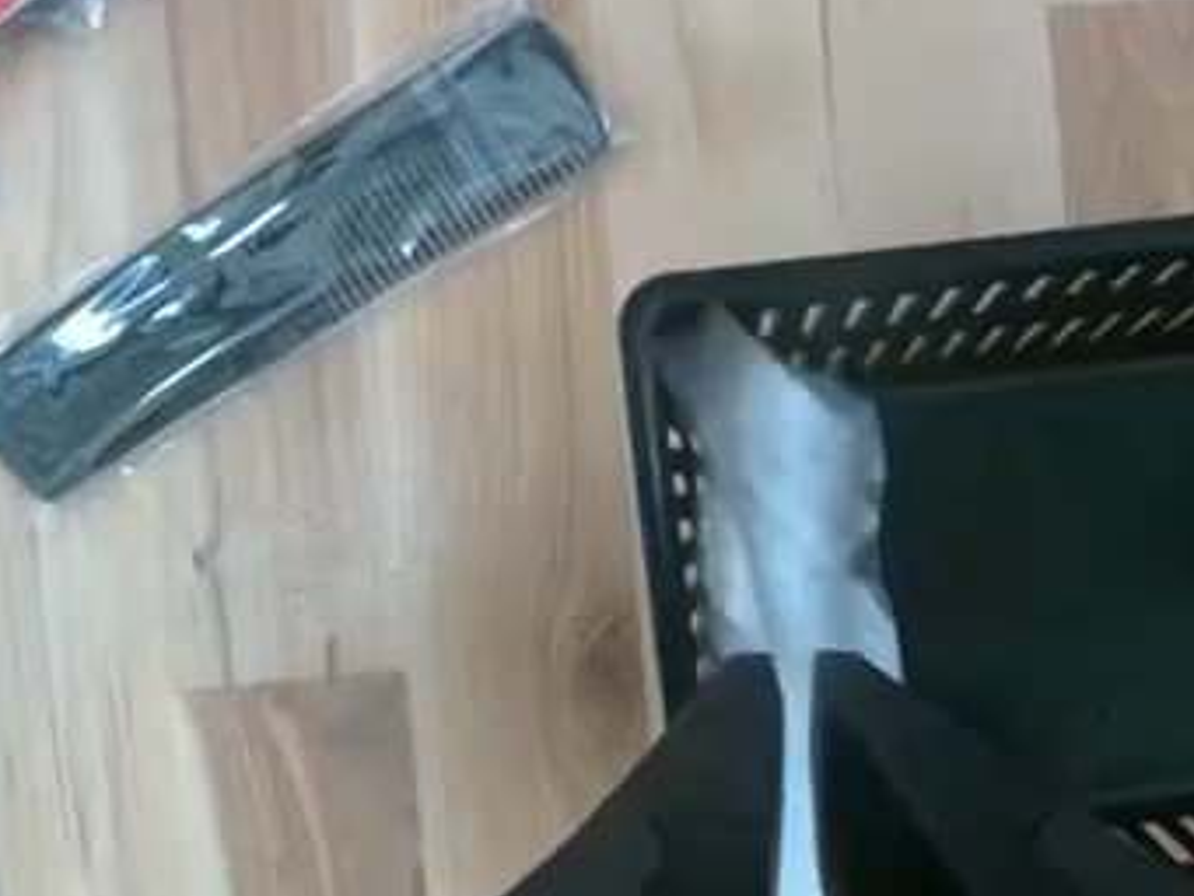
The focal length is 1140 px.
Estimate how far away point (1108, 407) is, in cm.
21.5
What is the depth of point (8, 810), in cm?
20.3
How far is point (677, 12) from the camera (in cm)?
21.1
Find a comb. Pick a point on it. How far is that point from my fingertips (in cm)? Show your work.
Where the fingertips would meet: at (809, 699), depth ≈ 11.0 cm
Comb: at (481, 134), depth ≈ 20.7 cm
Forward = object depth - fingertip depth = 20.7 - 11.0 = 9.7 cm
Right of the fingertips ≈ -5.1 cm
Down from the fingertips ≈ -8.6 cm
Straight-line distance = sqrt(forward^2 + right^2 + down^2) = sqrt(9.7^2 + (-5.1)^2 + (-8.6)^2) = 13.9 cm
